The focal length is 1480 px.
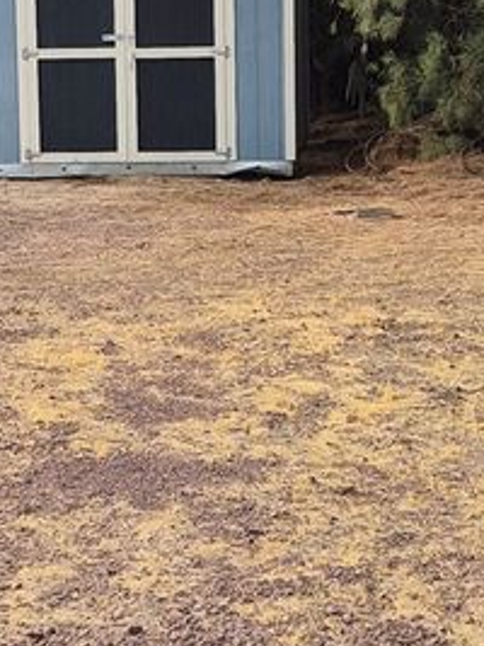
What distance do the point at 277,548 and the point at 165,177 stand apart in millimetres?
9483

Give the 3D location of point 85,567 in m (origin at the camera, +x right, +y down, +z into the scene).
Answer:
(-0.43, 0.67, 4.04)

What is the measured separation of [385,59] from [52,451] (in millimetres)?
9714

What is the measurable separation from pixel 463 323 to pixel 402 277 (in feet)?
4.29

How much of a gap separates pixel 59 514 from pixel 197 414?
3.78 ft

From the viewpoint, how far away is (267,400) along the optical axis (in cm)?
571

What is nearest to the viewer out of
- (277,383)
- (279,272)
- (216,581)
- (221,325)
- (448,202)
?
(216,581)

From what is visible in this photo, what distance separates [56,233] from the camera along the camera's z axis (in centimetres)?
1022

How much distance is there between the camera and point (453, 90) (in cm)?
1342

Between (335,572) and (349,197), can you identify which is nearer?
(335,572)

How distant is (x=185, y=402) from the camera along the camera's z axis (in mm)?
5694

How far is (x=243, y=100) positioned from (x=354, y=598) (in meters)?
9.95

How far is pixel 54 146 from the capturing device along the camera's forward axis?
13.5 metres

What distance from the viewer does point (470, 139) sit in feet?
45.5

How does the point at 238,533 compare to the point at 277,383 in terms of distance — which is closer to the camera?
the point at 238,533

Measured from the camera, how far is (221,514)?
4.47 m

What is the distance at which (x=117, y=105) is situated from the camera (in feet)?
43.8

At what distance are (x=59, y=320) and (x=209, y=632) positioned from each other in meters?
3.73

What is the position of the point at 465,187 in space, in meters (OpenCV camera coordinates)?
(1.87, -1.13, 12.48)

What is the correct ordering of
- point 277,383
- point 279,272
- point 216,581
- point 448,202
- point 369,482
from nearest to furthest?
point 216,581, point 369,482, point 277,383, point 279,272, point 448,202

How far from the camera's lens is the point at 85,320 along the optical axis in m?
7.17

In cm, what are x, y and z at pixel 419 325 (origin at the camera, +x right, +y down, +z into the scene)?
(83, 1, 700)
